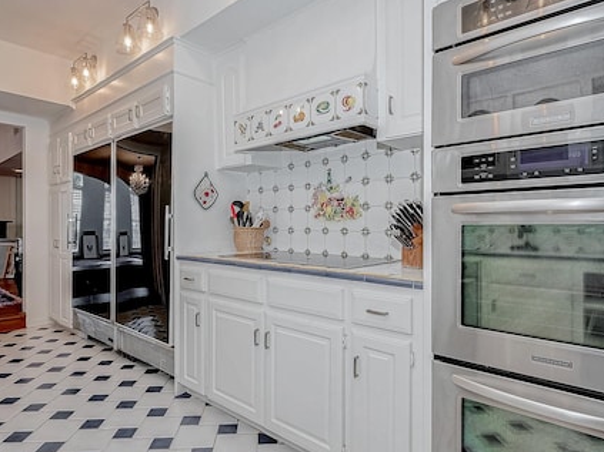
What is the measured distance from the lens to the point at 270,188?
3.10 m

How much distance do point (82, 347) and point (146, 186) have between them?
180cm

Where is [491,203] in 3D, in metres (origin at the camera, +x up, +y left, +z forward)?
(0.07, -0.60, 1.36)

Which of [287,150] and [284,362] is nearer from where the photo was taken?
[284,362]

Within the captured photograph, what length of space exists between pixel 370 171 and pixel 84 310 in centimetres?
310

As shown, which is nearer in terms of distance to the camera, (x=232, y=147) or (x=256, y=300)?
(x=256, y=300)

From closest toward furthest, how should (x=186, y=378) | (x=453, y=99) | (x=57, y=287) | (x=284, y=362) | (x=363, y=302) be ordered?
(x=453, y=99) → (x=363, y=302) → (x=284, y=362) → (x=186, y=378) → (x=57, y=287)

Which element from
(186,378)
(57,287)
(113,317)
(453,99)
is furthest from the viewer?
(57,287)

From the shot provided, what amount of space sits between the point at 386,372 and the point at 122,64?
3210mm

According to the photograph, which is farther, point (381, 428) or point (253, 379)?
point (253, 379)

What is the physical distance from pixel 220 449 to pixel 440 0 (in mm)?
2213

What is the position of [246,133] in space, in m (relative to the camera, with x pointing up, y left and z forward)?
(0.58, 0.35, 2.65)

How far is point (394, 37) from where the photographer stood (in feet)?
6.76

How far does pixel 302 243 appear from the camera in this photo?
9.54 feet

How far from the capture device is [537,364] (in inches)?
50.8

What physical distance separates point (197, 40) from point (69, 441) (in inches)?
100

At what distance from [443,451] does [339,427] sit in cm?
49

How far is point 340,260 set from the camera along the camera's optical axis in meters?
2.44

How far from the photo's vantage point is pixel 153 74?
3079 mm

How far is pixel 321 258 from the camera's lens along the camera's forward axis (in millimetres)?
2553

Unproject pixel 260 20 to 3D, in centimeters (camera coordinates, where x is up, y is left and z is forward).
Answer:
(127, 26, 262)

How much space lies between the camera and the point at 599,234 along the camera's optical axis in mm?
1197

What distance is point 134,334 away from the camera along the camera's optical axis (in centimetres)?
331
